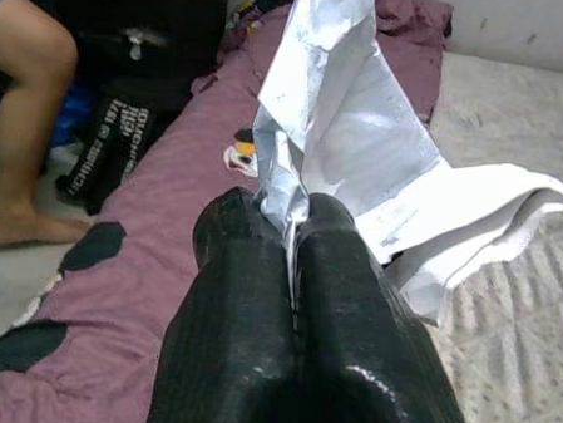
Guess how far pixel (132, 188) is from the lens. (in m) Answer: 0.689 m.
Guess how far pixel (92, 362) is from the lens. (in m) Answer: 0.447 m.
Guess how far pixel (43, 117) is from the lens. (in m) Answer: 0.926 m.
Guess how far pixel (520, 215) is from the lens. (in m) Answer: 0.119 m.
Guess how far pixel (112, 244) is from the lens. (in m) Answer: 0.585 m.
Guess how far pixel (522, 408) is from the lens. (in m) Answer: 0.528 m.
